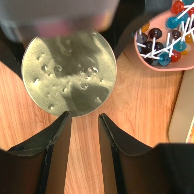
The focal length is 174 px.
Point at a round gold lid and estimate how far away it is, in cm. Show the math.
Position in the image: (68, 72)
Edge pixels: (23, 81), (116, 69)
Span in pixels = sqrt((116 - 23)^2 + (81 - 69)^2) = 94 px
True span: about 7.9 cm
Distance = focal length * true span / span in pixels = 174 * 7.9 / 94 = 14.6 cm
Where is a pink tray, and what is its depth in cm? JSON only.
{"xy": [173, 32], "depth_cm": 21.4}
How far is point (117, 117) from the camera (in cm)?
24.6
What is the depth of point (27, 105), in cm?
21.8
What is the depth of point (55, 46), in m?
0.14
